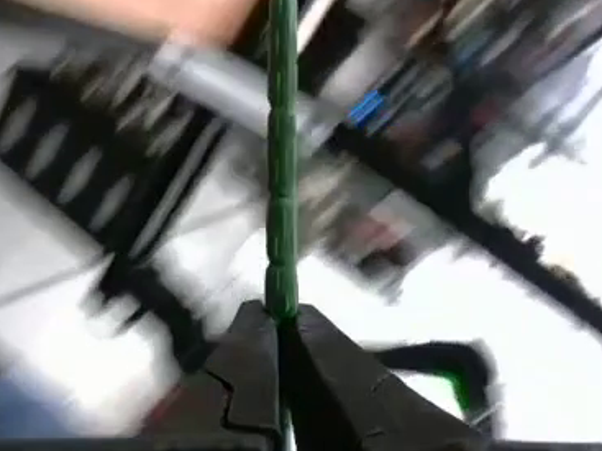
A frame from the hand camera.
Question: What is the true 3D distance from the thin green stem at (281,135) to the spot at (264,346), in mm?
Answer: 45

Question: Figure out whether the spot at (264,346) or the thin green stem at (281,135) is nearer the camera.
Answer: spot at (264,346)

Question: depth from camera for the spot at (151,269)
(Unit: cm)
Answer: 51.1

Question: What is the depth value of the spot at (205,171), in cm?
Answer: 52.6

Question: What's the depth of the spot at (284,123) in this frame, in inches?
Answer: 4.2

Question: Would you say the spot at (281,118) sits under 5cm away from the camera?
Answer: No.

